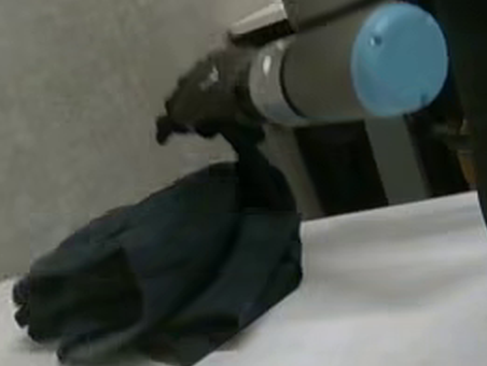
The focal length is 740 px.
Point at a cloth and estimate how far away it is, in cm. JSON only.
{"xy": [168, 275], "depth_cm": 52.1}
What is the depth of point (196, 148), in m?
1.51
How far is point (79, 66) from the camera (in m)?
1.22
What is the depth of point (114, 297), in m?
0.56
